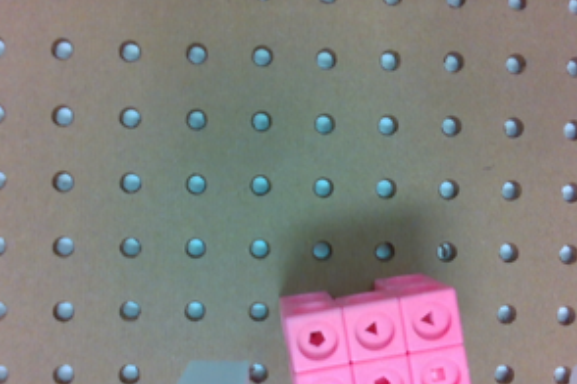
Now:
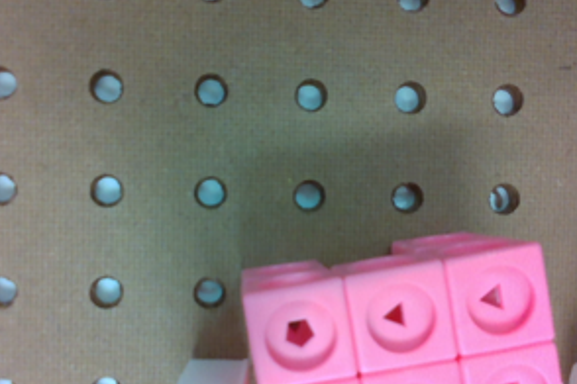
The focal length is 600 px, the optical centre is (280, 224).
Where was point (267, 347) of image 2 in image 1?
[298, 346]
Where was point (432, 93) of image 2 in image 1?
[400, 185]
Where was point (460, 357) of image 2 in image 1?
[408, 353]
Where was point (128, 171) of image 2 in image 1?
[209, 236]
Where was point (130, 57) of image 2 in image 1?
[211, 166]
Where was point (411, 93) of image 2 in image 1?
[387, 184]
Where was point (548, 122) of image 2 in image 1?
[475, 203]
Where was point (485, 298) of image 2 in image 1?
[424, 319]
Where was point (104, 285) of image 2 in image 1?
[193, 306]
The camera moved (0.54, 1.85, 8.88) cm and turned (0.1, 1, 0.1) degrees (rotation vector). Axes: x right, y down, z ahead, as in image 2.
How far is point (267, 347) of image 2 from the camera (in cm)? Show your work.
In image 1: (298, 346)
Lens distortion: small
Corrected for the turn = (298, 346) rotated by (-0.1, -1, -0.1) degrees = (288, 347)
Shift in x = 288 − 267 = 21 px
Pixels from centre = 288 − 280 = 8 px
Depth = (focal length × move right − pixels from centre × move ahead) ÷ shift = (600 × 0.54 − 8 × 8.88) ÷ 21 = (324 − 71.04) ÷ 21 = 252.96 ÷ 21 = 12.0 cm
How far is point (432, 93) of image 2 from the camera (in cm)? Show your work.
In image 1: (400, 185)
Lens distortion: small
Corrected for the turn = (400, 185) rotated by (-0.1, -1, -0.1) degrees = (389, 186)
Shift in y = 186 − 93 = 93 px
Pixels from centre = 186 − 224 = -38 px
Depth = (focal length × move down − pixels from centre × move ahead) ÷ shift = (600 × 1.85 − (-38) × 8.88) ÷ 93 = (1110 − (-337.44)) ÷ 93 = 1447.44 ÷ 93 = 15.6 cm
